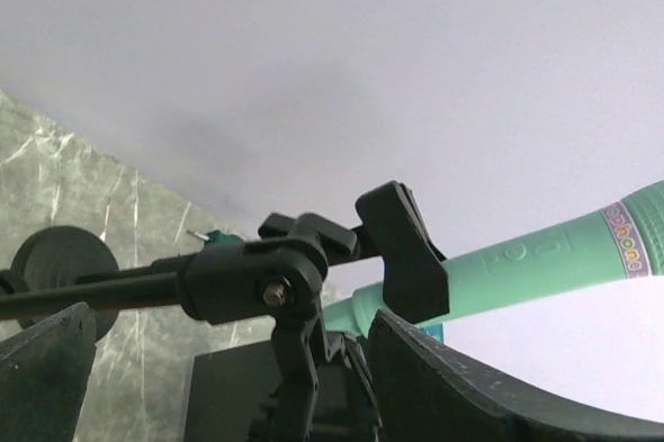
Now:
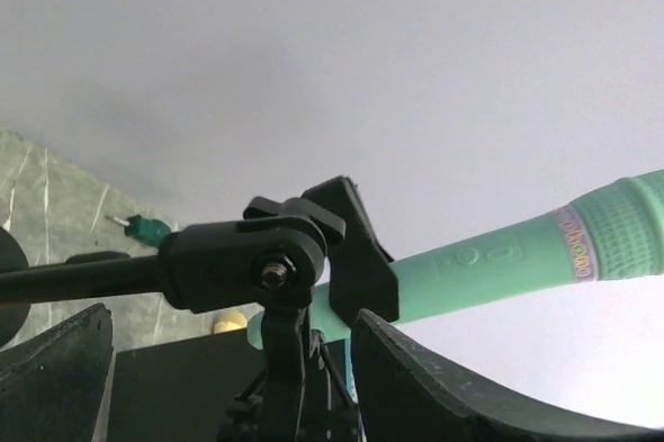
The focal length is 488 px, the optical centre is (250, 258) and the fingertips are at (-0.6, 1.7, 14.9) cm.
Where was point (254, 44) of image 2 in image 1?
[320, 66]
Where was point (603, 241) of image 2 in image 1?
[653, 234]
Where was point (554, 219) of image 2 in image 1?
[603, 215]
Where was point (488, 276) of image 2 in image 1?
[538, 271]
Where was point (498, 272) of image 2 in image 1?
[547, 268]
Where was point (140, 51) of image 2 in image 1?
[217, 79]
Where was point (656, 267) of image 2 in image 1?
out of view
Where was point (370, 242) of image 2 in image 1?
[423, 241]
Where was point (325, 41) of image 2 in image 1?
[386, 59]
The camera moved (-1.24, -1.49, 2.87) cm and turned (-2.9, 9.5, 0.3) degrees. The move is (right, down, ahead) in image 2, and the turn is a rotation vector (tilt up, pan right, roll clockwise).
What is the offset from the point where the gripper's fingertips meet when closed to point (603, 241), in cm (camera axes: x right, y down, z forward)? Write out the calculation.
Same point in image 1: (653, 234)
Lens distortion: small
With the camera's turn undone = (653, 234) rotated by (2.9, -9.5, -0.3) degrees = (533, 211)
Disparity in x = 533 - 603 = -70 px
Pixels from centre = 533 - 250 = 283 px
Depth = (focal length * move right - pixels from centre * move ahead) / disparity = (488 * (-1.24) - 283 * 2.87) / (-70) = (-605.12 - 812.21) / (-70) = -1417.33 / (-70) = 20.2 cm
Right of the camera ~ 14.8 cm
Down from the camera ~ -0.7 cm
Offset = (right, down, depth) - fingertips = (14.8, -0.7, 20.2) - (-0.6, 1.7, 14.9) = (15.4, -2.4, 5.3) cm
Would closing now pinch that exact spot? no
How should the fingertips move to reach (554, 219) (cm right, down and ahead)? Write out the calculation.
Same point in image 1: (603, 215)
Lens distortion: small
With the camera's turn undone = (603, 215) rotated by (2.9, -9.5, -0.3) degrees = (493, 194)
Disparity in x = 493 - 554 = -61 px
Pixels from centre = 493 - 250 = 243 px
Depth = (focal length * move right - pixels from centre * move ahead) / disparity = (488 * (-1.24) - 243 * 2.87) / (-61) = (-605.12 - 697.41) / (-61) = -1302.53 / (-61) = 21.4 cm
Right of the camera = (x - centre x) * depth / focal length = (554 - 250) * 21.4 / 488 = 13.3 cm
Down from the camera = (y - centre y) * depth / focal length = (219 - 258) * 21.4 / 488 = -1.7 cm
Offset = (right, down, depth) - fingertips = (13.3, -1.7, 21.4) - (-0.6, 1.7, 14.9) = (13.9, -3.4, 6.5) cm
Would closing now pinch that exact spot? no
